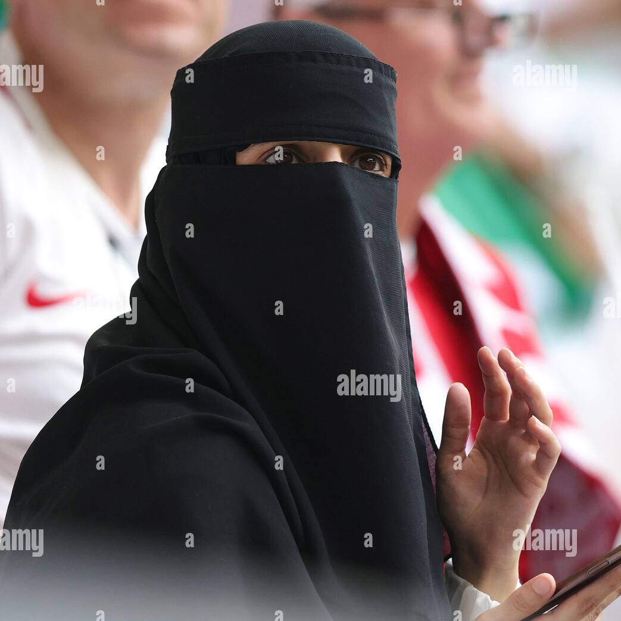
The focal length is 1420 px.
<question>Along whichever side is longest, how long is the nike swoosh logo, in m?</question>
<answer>0.06</answer>
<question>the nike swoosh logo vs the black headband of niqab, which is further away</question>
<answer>nike swoosh logo</answer>
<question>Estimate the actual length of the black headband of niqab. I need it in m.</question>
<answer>0.17</answer>
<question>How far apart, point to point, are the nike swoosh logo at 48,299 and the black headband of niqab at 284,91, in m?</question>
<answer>0.55</answer>
